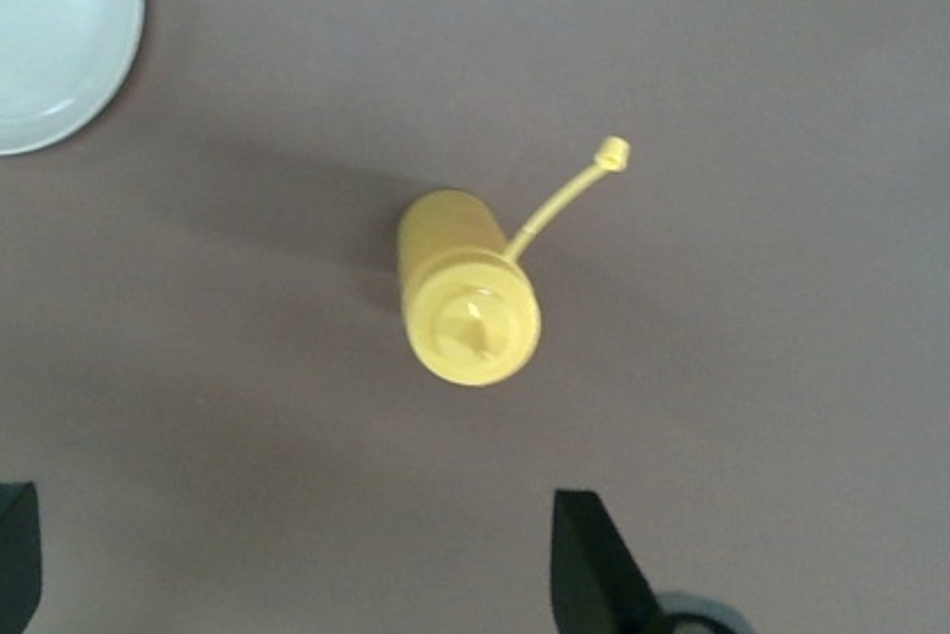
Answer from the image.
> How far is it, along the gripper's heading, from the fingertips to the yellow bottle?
239 millimetres
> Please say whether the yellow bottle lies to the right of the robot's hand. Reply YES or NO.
YES
